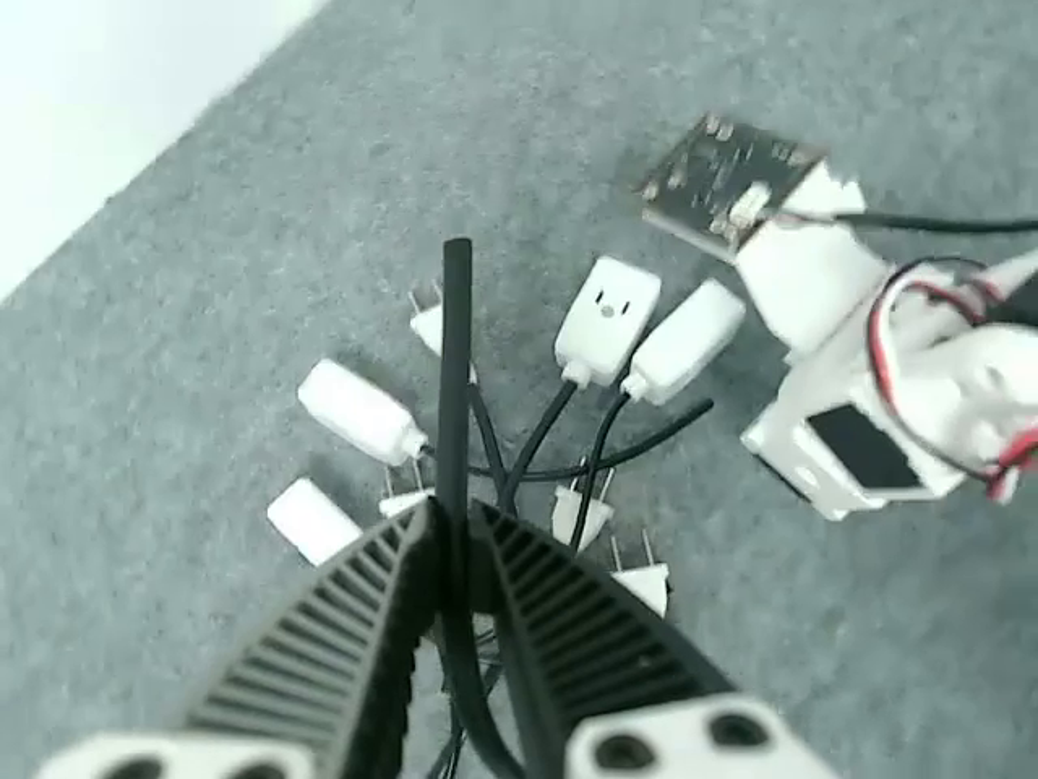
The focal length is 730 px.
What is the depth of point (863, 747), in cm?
26.3
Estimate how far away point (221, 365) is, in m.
0.35
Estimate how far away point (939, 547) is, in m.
0.28
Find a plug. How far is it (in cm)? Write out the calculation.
Location: (613, 304)
Endpoints: (575, 382), (632, 267)
Apparent span = √((632 - 575)² + (382 - 267)²) = 128 px
Real span ≈ 5.6 cm
Depth = focal length × real span / apparent span = 730 × 5.6 / 128 = 31.9 cm
